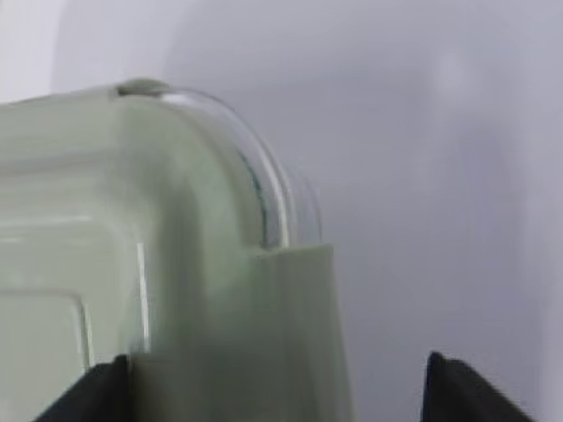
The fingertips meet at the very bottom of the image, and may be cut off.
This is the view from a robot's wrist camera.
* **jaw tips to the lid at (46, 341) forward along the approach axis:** 13 mm
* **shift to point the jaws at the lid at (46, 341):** 44 mm left, 6 mm up
